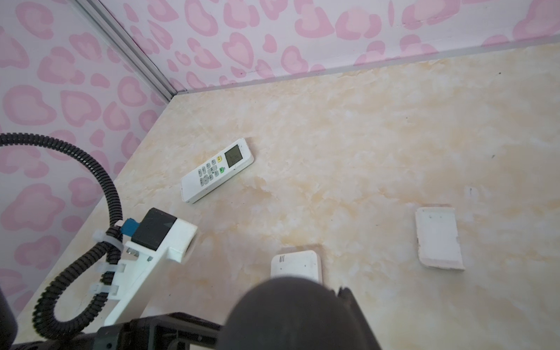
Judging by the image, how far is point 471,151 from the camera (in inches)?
9.97

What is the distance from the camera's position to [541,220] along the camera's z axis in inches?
7.80

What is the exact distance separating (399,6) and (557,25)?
208 mm

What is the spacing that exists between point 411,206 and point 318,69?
333 millimetres

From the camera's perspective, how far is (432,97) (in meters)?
0.31

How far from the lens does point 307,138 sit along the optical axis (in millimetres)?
370

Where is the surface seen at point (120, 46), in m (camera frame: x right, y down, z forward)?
(-0.379, -0.288, 0.587)

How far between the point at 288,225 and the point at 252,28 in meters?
0.37

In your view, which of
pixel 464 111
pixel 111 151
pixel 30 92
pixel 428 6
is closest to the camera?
pixel 464 111

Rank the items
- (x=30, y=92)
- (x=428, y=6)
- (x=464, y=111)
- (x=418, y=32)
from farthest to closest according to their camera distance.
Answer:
(x=30, y=92) → (x=418, y=32) → (x=428, y=6) → (x=464, y=111)

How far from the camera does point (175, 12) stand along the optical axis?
1.617 ft

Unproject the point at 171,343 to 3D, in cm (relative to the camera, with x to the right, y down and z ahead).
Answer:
(-6.9, 10.2, 16.1)

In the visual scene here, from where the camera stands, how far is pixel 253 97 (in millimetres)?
493

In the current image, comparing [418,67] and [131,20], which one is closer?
[418,67]

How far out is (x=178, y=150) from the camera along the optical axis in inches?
19.88

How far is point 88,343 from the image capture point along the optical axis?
0.573 feet

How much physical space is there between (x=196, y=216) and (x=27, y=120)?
0.41 metres

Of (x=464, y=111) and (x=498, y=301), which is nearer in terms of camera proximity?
(x=498, y=301)

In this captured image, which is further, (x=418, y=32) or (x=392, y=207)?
(x=418, y=32)

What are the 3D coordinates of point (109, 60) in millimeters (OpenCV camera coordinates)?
(-407, -258, 589)

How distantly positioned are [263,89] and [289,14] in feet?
0.45

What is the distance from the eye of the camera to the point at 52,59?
1.668 ft

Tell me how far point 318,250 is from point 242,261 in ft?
0.33
